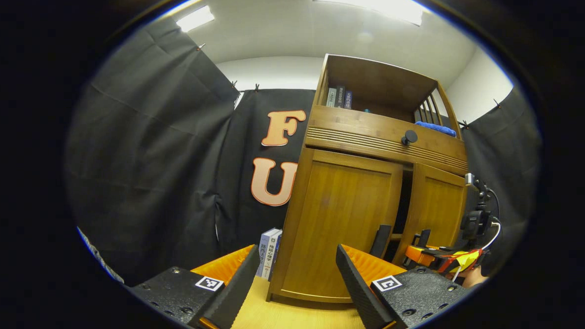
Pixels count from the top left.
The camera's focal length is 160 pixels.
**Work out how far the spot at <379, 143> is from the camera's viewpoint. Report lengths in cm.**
Around 38.0 cm.

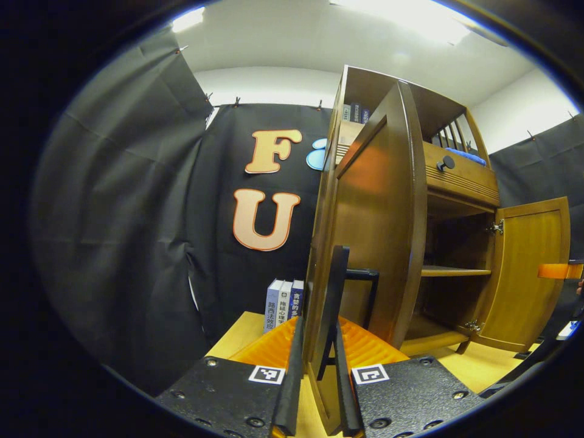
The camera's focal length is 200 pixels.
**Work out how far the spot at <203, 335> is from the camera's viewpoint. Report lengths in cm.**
Around 75.3 cm.

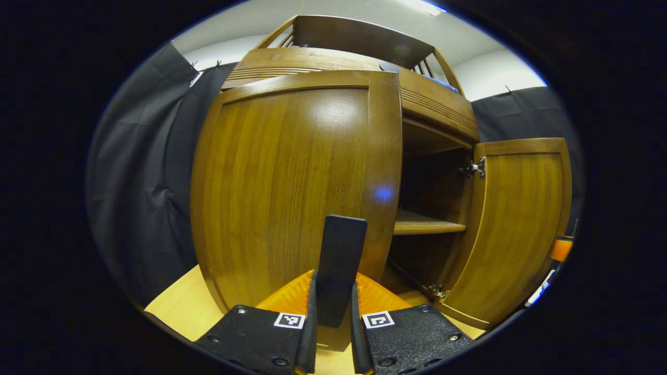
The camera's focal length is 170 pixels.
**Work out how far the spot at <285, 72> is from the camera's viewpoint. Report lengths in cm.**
Around 22.9 cm.

